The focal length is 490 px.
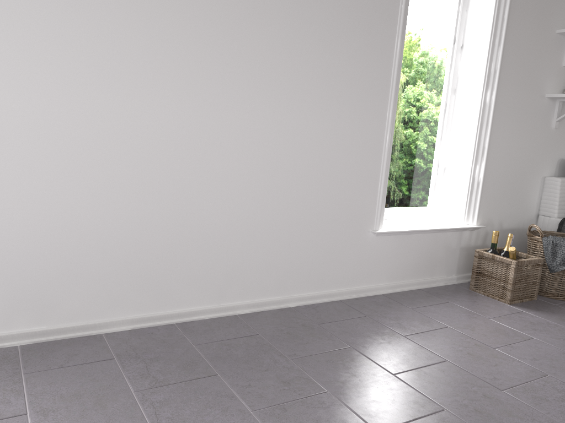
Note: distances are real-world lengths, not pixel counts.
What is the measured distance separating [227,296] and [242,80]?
3.25 ft

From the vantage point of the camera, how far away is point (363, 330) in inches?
88.7

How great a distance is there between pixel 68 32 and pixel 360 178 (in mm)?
1507

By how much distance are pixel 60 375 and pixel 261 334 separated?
2.65 ft

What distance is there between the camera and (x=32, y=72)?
172 cm

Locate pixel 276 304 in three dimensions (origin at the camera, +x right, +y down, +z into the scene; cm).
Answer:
(-3, 46, 244)

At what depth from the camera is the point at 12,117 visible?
1.71m

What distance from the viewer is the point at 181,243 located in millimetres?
2126

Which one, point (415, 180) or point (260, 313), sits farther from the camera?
point (415, 180)

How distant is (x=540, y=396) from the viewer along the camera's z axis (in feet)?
5.86

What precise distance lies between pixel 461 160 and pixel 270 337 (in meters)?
1.80

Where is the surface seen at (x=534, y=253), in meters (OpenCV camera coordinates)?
(1.56, 0.26, 3.03)

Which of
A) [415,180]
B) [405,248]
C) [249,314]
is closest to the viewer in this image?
[249,314]

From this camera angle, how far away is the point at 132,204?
1.98 m

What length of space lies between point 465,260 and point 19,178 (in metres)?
2.58

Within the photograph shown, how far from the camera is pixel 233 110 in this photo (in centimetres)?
214

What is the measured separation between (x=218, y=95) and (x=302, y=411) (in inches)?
50.9

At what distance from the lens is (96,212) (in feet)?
6.30

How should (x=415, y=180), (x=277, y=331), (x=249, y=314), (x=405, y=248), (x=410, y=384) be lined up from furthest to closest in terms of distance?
(x=415, y=180) > (x=405, y=248) > (x=249, y=314) > (x=277, y=331) > (x=410, y=384)

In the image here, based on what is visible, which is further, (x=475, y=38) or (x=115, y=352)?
(x=475, y=38)

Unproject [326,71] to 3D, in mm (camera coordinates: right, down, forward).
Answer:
(210, -672, 2341)

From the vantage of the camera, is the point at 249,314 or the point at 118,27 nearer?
the point at 118,27

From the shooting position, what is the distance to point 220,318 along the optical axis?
88.8 inches
